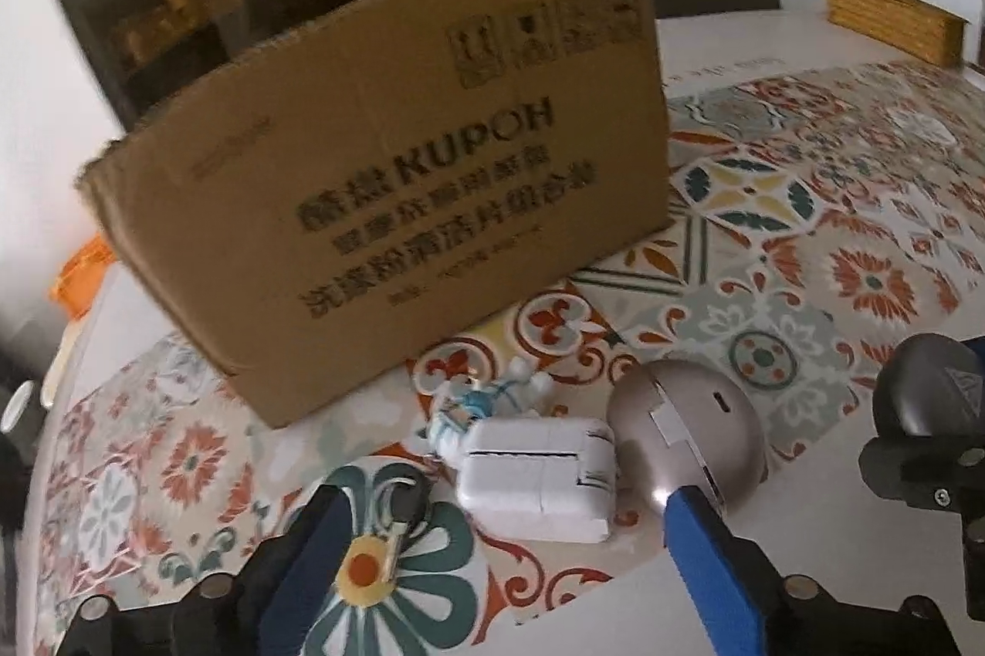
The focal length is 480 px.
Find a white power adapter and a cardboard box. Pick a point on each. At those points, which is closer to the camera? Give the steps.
White power adapter: pixel (539, 478), depth ≈ 12.6 cm
Cardboard box: pixel (397, 189), depth ≈ 15.8 cm
Comparison: 12.6 < 15.8
Closer: white power adapter
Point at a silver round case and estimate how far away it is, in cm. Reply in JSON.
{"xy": [690, 440], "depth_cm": 13.7}
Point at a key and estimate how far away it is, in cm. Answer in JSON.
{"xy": [404, 521], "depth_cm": 16.8}
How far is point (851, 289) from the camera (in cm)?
19.0
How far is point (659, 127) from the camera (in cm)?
19.0
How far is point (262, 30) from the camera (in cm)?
79.9
